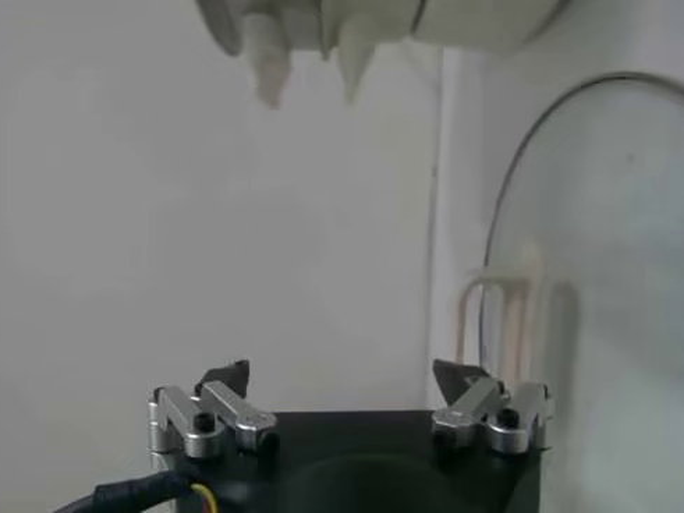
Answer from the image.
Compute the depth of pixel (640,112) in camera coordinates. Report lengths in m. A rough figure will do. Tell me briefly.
Pixel (640,112) lies at roughly 0.21 m from the camera.
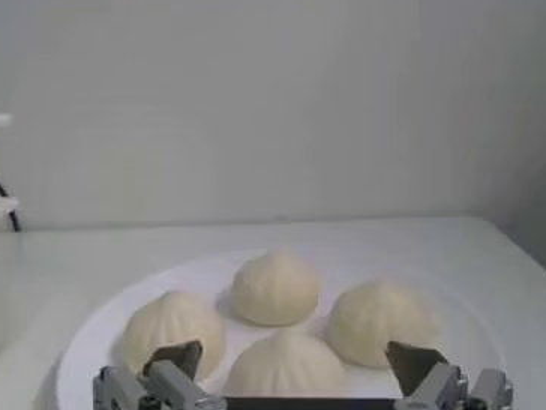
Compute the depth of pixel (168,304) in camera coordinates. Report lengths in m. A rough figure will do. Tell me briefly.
Pixel (168,304) lies at roughly 0.36 m from the camera.
